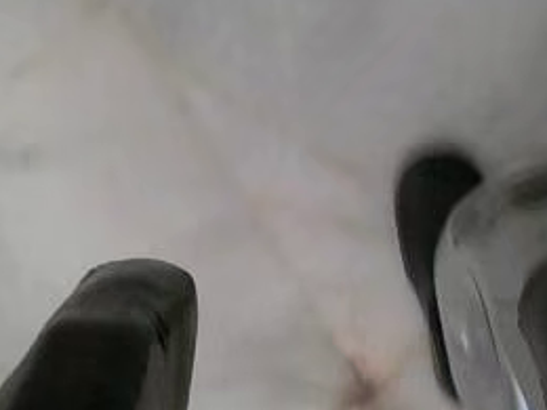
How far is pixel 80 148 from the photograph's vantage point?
651mm

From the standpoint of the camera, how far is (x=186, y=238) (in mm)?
646

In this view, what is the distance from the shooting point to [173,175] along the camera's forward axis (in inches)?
25.37

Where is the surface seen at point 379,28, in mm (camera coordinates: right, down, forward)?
(76, -127, 623)

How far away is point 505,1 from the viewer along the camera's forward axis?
61.4 cm

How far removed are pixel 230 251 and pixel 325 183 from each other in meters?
0.09

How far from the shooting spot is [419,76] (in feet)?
2.04

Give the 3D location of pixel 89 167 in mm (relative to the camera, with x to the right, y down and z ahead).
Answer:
(-138, -28, 651)

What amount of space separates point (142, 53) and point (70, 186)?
0.11 m

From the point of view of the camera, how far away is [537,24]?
61.3 cm

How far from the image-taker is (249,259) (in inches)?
25.31

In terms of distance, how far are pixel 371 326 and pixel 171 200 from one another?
0.18m

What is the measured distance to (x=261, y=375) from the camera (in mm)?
648

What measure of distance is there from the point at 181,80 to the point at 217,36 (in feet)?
0.14

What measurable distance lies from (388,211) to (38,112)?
0.27 metres

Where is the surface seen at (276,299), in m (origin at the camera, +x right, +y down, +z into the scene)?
(0.002, 0.071, 0.643)

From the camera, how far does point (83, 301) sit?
84mm

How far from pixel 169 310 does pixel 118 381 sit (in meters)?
0.02
